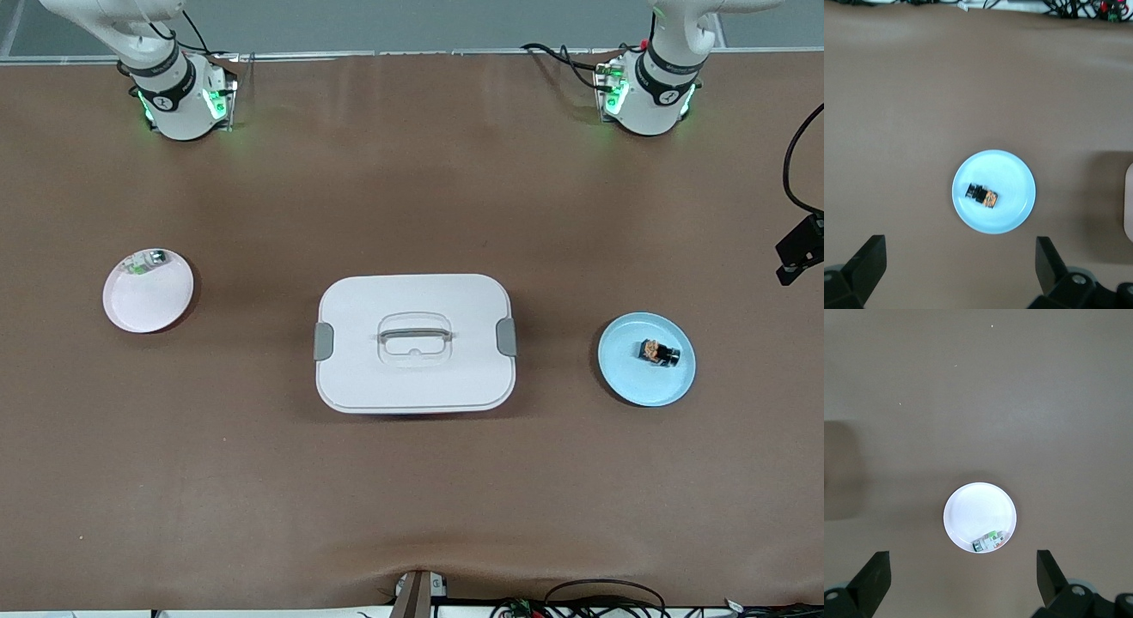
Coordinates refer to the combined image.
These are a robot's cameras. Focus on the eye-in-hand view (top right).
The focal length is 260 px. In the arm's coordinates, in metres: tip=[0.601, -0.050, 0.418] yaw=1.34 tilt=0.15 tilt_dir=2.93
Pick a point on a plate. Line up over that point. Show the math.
Plate: pixel (1011, 210)
Spot straight below the gripper: (973, 194)
Error right in the image ≈ 0.087 m
Error up in the image ≈ -0.038 m
Image right, in the arm's axes = (cos(yaw), sin(yaw)) = (cos(1.34), sin(1.34)) = (0.229, 0.973)
Image up, in the arm's axes = (-sin(yaw), cos(yaw)) = (-0.973, 0.229)
Move = error right * image right + error up * image up = 0.087 * (0.229, 0.973) + (-0.038) * (-0.973, 0.229) = (0.057, 0.076) m
Target = tip + move = (0.601, -0.050) + (0.057, 0.076) = (0.658, 0.026) m
Distance to move = sqrt(0.057^2 + 0.076^2) = 0.095 m
Lined up to begin with (within 0.02 m)? 0.095 >= 0.02, so no
